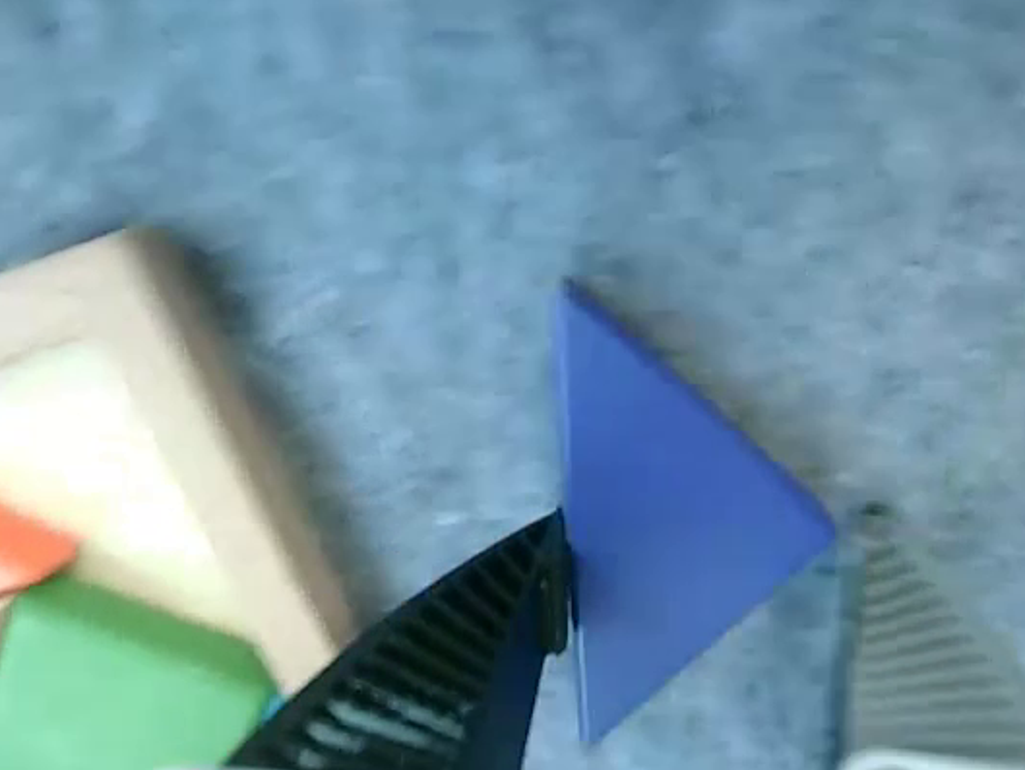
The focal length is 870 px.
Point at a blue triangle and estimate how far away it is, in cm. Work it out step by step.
Location: (688, 524)
Edges: (564, 514), (812, 497)
Apparent size = √((812 - 564)² + (514 - 497)²) = 249 px
Actual size ≈ 3.2 cm
Depth = focal length × actual size / apparent size = 870 × 3.2 / 249 = 11.2 cm
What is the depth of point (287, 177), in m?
0.102
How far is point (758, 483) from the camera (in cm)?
10.8
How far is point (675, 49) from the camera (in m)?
0.094
